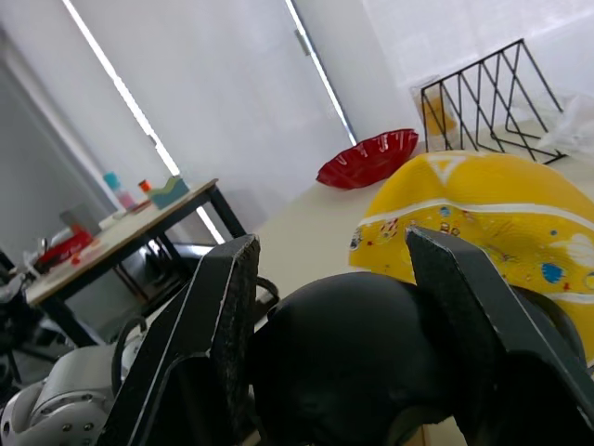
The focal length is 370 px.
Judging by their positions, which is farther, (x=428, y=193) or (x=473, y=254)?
(x=428, y=193)

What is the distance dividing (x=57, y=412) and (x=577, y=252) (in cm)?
32.4

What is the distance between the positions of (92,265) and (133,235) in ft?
0.541

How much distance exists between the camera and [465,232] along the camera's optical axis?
239 millimetres

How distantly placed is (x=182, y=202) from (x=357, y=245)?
1.262 m

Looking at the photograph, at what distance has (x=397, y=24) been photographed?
2.576 feet

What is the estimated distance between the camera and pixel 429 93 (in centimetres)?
62.3

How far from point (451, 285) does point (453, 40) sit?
79.4 centimetres

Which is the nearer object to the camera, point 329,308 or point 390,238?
point 329,308

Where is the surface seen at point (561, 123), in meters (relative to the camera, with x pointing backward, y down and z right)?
(-0.404, -0.108, 0.297)

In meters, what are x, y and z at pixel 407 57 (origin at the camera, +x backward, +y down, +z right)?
(-0.806, -0.362, 0.246)

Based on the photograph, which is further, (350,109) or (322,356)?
(350,109)

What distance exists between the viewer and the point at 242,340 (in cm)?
7.7

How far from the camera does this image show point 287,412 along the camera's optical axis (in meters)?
0.064

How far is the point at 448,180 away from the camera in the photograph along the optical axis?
9.49 inches

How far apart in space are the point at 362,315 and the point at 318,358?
0.012 meters

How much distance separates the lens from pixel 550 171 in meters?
0.219

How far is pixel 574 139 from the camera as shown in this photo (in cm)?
42.3

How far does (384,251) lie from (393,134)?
1.993 feet

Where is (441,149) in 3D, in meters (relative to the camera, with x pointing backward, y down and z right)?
(-0.661, -0.128, 0.262)

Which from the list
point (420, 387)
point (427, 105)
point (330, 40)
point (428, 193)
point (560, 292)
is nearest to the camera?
point (420, 387)

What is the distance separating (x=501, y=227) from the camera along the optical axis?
0.700ft

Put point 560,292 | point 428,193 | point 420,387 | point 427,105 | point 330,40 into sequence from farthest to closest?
point 330,40 → point 427,105 → point 428,193 → point 560,292 → point 420,387
